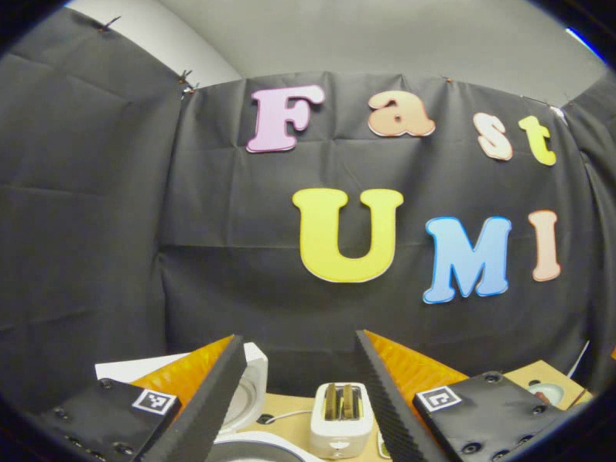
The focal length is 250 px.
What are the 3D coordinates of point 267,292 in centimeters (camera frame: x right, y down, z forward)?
(-13.2, 23.1, 77.8)

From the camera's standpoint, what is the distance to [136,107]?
647mm

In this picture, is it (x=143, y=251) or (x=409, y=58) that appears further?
(x=409, y=58)

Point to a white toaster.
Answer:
(341, 418)

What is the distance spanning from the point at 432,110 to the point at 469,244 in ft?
1.991

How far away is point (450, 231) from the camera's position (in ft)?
2.422

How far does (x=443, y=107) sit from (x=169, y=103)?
1.158 metres

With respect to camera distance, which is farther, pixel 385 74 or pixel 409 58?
pixel 409 58

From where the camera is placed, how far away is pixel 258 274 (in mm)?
787

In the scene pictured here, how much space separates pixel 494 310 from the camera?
0.658 meters

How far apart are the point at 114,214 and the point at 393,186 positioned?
94.1cm

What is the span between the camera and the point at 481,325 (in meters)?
0.668

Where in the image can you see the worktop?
(295, 427)

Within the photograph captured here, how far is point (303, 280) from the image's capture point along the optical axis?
777 mm

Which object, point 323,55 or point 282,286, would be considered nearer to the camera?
point 282,286

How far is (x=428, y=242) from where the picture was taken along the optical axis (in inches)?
29.75

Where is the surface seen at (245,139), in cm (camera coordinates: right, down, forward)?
(-23.7, -40.0, 87.0)

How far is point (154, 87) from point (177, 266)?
84.7cm

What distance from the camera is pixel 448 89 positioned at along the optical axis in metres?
0.775
